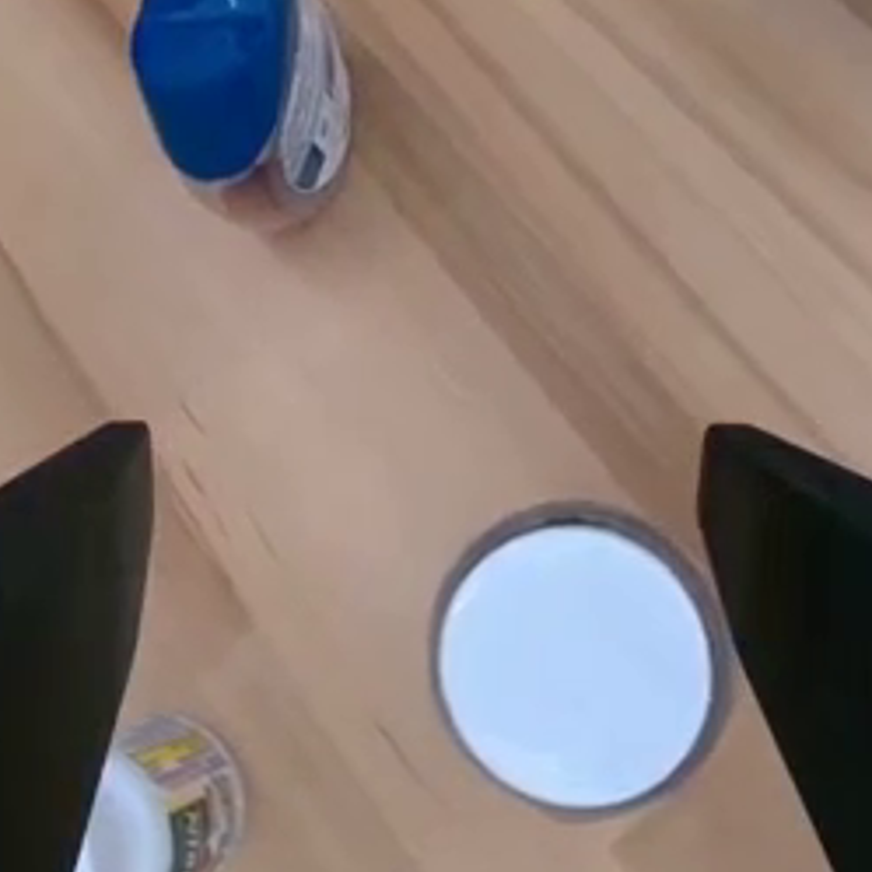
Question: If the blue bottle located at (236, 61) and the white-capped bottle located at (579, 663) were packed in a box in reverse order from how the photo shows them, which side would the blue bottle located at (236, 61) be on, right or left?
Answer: right

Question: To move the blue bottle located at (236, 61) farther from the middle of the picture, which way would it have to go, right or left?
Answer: left

